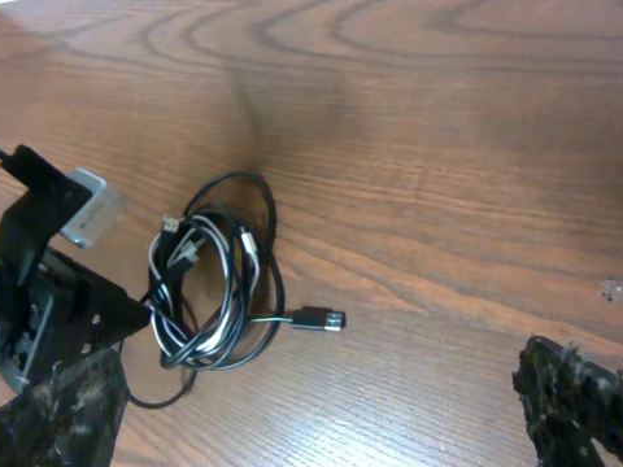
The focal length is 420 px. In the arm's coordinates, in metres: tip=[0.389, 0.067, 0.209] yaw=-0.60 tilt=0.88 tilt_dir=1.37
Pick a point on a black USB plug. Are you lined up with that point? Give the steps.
Black USB plug: at (312, 318)
Going straight down, the gripper lands at: (447, 389)
Offset right in the image ≈ -0.096 m
Offset up in the image ≈ 0.052 m
Image right, in the arm's axes = (cos(yaw), sin(yaw)) = (cos(-0.60), sin(-0.60)) = (0.825, -0.565)
Image up, in the arm's axes = (-sin(yaw), cos(yaw)) = (0.565, 0.825)
Move = offset right × image right + offset up × image up = -0.096 × (0.825, -0.565) + 0.052 × (0.565, 0.825) = (-0.050, 0.097) m
New position = tip + move = (0.389, 0.067) + (-0.050, 0.097) = (0.339, 0.164) m
Length of the move = √((-0.050)² + 0.097²) = 0.109 m
Lined up (within 0.02 m)? 0.109 ≥ 0.02, so no
